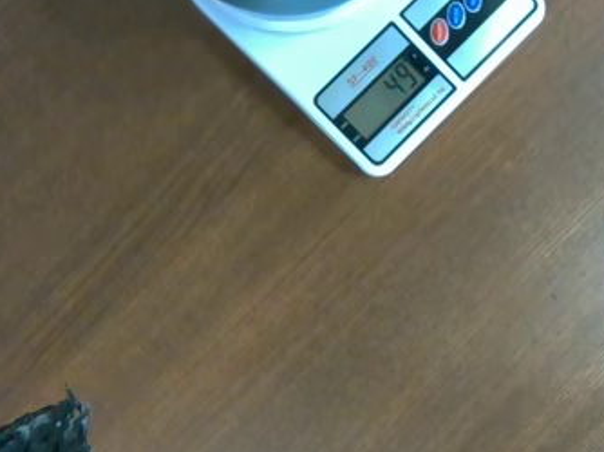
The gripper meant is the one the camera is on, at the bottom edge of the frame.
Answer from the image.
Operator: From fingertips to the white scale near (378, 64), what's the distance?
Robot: Roughly 28.7 centimeters.
